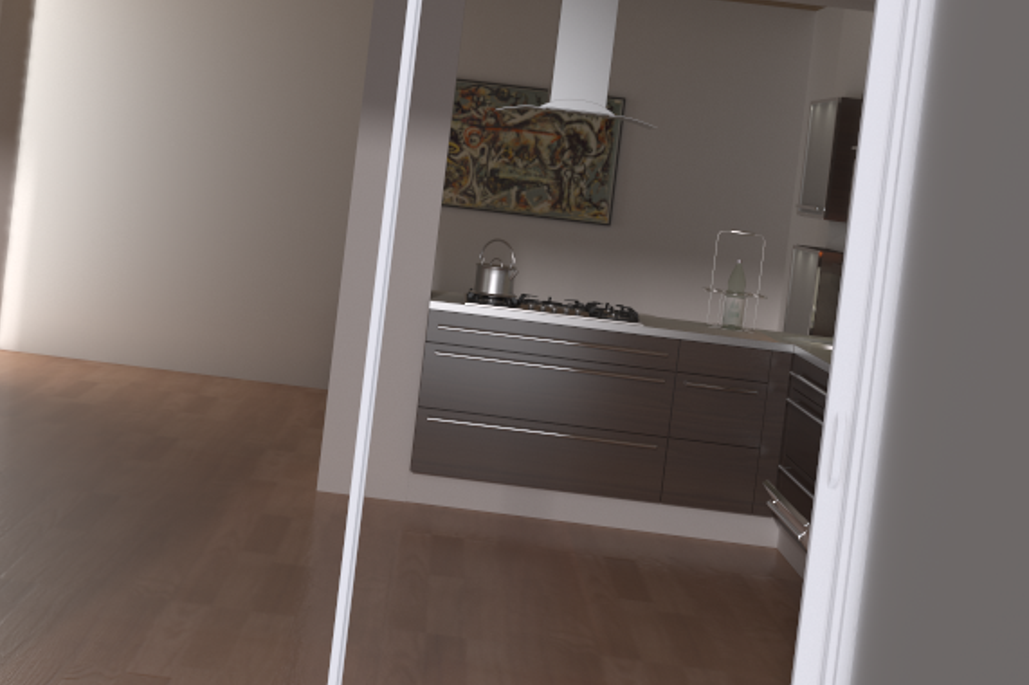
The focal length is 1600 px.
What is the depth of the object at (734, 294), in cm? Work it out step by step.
Opposite edges: (740, 260), (728, 328)
Physical span ≈ 31.4 cm
Apparent span = sqrt((740 - 728)^2 + (328 - 260)^2) = 69 px
Depth = focal length * physical span / apparent span = 1600 * 31.4 / 69 = 728.1 cm
